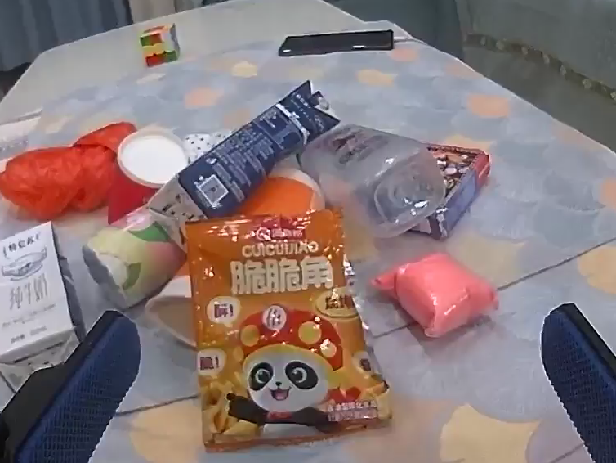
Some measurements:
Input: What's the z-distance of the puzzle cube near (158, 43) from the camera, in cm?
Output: 76.7 centimetres
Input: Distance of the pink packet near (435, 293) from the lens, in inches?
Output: 9.8 inches
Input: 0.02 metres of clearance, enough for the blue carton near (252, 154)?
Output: No
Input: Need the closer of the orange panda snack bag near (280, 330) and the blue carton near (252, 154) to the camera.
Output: The orange panda snack bag
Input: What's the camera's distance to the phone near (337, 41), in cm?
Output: 70.3 centimetres
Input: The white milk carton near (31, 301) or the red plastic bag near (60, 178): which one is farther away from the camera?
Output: The red plastic bag
